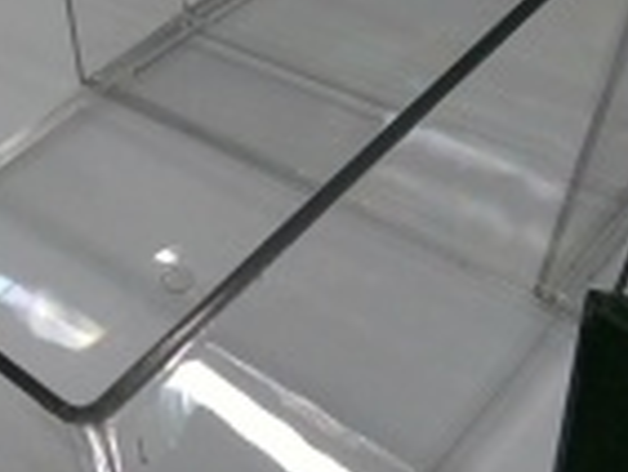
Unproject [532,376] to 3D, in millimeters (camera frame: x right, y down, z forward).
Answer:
(43, 29, 205)

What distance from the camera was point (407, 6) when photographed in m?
0.305

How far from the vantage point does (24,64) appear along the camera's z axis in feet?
0.929

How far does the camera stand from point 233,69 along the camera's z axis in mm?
279

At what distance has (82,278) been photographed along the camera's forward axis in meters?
0.222

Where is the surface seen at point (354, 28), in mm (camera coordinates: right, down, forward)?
(10, -60, 295)

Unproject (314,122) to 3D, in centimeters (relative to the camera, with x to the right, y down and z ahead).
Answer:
(-0.1, -3.0, 26.5)

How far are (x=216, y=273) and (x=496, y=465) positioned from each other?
2.95 inches

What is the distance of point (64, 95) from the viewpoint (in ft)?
0.897

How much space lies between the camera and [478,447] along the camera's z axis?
0.192 meters

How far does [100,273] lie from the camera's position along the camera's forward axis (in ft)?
0.730

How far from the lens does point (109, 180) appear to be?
24.7 cm

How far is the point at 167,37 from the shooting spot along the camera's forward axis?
0.918ft
